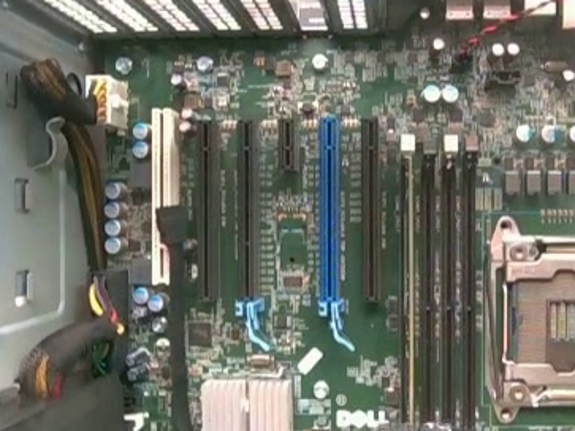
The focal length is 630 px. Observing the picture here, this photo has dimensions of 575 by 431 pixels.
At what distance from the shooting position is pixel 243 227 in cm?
31.3

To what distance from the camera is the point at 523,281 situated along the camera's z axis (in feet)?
0.971

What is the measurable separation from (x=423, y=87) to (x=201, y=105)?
11.2cm

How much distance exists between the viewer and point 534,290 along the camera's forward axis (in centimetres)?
29.5

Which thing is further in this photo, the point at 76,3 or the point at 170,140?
the point at 170,140

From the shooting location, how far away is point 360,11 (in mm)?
277

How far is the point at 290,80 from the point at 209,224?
8.3 cm

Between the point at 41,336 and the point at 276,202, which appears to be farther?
the point at 276,202

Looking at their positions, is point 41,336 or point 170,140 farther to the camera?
point 170,140

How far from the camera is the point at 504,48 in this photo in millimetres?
291

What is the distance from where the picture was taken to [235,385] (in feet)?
1.025

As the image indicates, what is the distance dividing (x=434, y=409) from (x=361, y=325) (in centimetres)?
5.5

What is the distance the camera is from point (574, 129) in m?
0.289

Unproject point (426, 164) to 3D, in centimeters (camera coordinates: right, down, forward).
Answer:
(6.9, -2.5, 30.3)

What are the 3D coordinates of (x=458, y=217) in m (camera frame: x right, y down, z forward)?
(0.085, 0.001, 0.303)

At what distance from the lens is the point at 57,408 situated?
0.254m

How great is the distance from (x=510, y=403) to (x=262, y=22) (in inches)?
8.65

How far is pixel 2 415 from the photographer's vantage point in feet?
0.781

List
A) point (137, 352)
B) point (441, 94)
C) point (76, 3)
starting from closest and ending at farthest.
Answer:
point (76, 3) → point (441, 94) → point (137, 352)

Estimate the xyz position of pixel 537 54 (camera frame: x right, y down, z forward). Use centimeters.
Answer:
(12.5, -8.1, 29.9)

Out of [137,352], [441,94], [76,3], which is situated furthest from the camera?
[137,352]

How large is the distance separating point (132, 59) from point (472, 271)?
8.00 inches

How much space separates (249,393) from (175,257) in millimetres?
76
